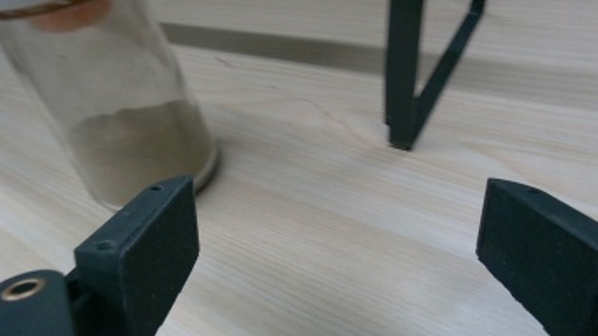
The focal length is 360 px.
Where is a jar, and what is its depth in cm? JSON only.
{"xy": [111, 105], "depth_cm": 8.7}
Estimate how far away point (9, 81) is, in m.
0.200
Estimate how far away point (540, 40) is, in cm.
15.7
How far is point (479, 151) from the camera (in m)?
0.111
